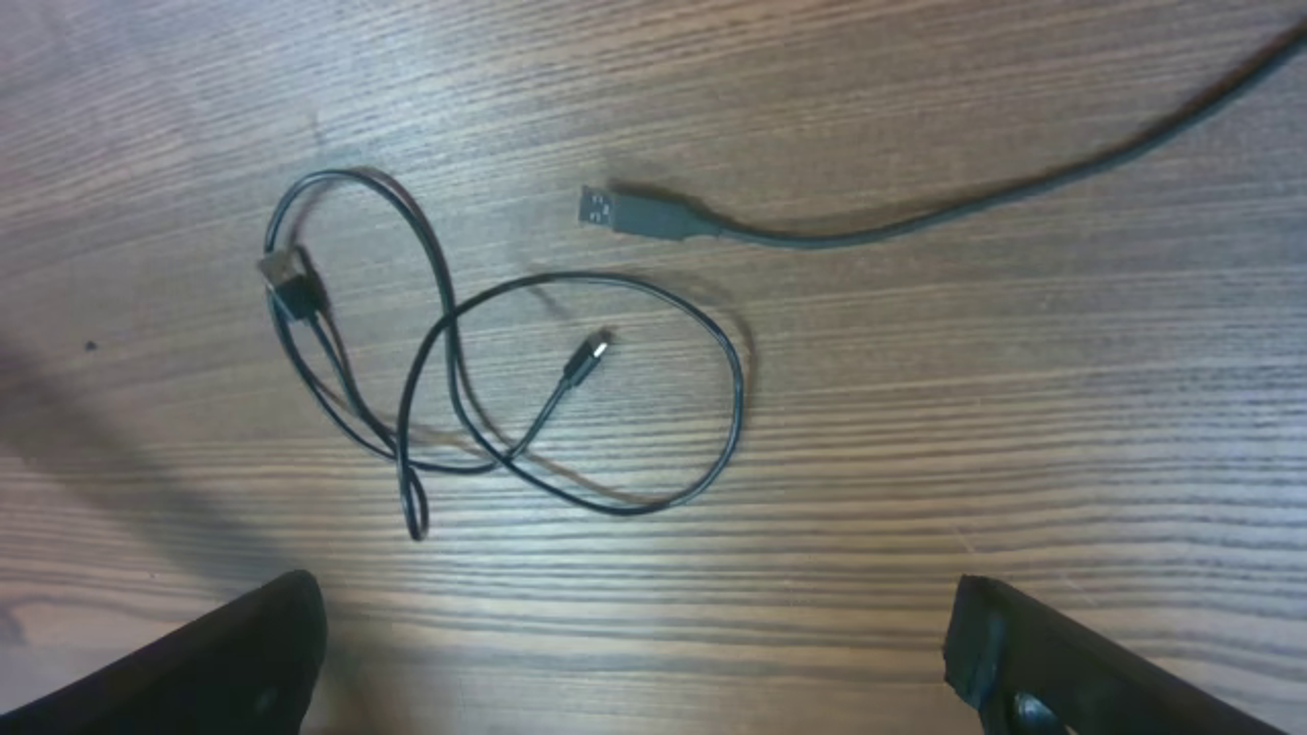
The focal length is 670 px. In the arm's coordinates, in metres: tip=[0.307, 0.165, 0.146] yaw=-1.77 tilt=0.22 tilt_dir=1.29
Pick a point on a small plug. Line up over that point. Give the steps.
Small plug: pixel (587, 356)
Going straight down, the gripper lands at: (747, 293)
Offset right in the picture: about -0.059 m
Offset up in the picture: about -0.029 m
Picture right, in the arm's axes = (cos(yaw), sin(yaw)) = (cos(-1.77), sin(-1.77)) = (-0.198, -0.980)
Picture up, in the arm's axes = (-sin(yaw), cos(yaw)) = (0.980, -0.198)
Move = offset right * picture right + offset up * picture up = -0.059 * (-0.198, -0.980) + (-0.029) * (0.980, -0.198) = (-0.017, 0.064) m
Target = tip + move = (0.307, 0.165) + (-0.017, 0.064) = (0.290, 0.229) m
Length of the move = sqrt((-0.017)^2 + 0.064^2) = 0.066 m
Lined up to begin with (within 0.02 m)? 0.066 >= 0.02, so no
